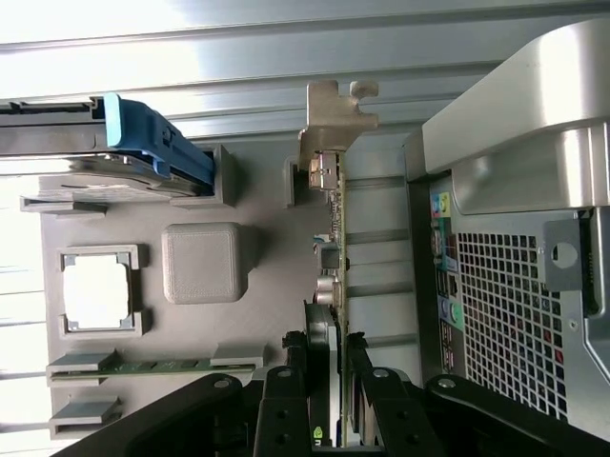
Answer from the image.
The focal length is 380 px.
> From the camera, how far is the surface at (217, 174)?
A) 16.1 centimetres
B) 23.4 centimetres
B
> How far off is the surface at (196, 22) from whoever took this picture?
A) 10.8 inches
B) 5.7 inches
A
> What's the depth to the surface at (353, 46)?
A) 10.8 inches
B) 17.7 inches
A
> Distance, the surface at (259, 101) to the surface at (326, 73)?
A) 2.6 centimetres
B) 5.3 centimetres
B
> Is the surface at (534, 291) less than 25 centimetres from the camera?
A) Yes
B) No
A
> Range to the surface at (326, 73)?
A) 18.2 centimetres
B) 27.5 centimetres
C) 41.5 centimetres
B
